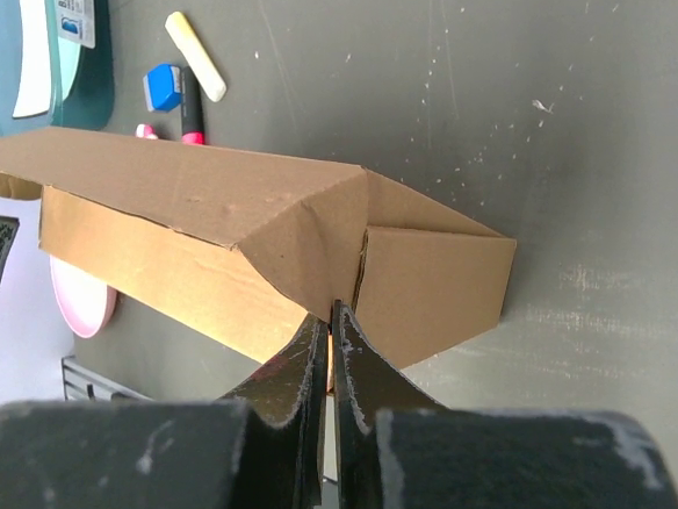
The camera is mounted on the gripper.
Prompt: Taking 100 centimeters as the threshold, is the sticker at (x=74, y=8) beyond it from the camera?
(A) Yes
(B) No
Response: B

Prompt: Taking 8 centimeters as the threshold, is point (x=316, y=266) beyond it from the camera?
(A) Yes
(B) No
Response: A

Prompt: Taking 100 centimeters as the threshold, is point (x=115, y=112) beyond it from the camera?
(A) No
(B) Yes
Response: A

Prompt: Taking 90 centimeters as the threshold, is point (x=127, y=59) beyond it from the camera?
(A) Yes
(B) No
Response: B

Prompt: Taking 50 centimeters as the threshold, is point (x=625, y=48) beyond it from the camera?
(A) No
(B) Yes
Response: A

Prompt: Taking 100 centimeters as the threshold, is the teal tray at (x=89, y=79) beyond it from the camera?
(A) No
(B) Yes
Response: A

